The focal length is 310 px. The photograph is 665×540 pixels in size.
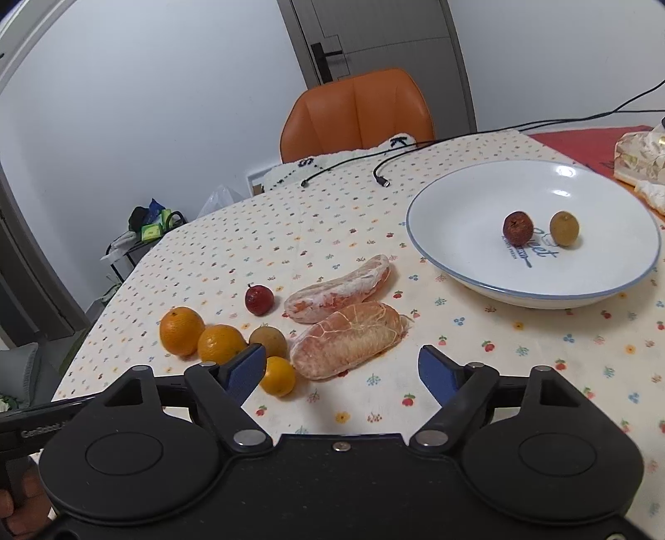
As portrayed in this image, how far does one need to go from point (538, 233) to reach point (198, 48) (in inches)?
72.86

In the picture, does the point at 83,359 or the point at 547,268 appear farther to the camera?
the point at 83,359

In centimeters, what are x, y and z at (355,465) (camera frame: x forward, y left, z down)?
(5.0, -0.3, 3.6)

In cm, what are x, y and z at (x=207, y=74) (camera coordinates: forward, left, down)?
(133.9, 74.5, -111.0)

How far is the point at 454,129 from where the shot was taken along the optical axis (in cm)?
159.8

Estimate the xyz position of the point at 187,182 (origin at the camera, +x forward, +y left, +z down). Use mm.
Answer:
(1691, 956, -567)

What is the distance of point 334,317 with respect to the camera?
193 mm

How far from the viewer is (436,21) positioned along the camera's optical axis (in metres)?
1.22

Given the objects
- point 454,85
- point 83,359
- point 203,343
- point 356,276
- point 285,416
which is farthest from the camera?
point 454,85

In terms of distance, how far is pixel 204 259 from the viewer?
0.39 metres

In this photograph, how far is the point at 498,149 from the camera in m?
0.41

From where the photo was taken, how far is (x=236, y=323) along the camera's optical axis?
0.25 meters

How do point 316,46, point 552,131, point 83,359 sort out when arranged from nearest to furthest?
point 83,359, point 552,131, point 316,46

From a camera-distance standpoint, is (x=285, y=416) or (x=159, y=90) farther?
(x=159, y=90)

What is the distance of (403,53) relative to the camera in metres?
1.34

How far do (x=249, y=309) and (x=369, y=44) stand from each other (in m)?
1.65

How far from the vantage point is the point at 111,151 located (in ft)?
4.89

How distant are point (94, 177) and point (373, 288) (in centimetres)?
229.7

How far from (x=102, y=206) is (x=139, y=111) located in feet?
2.50

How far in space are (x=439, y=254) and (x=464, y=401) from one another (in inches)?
6.11

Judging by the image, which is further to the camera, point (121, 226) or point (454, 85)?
point (121, 226)

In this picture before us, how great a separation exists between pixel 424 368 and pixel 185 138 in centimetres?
190.2

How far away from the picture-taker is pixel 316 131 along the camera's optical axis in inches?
35.18
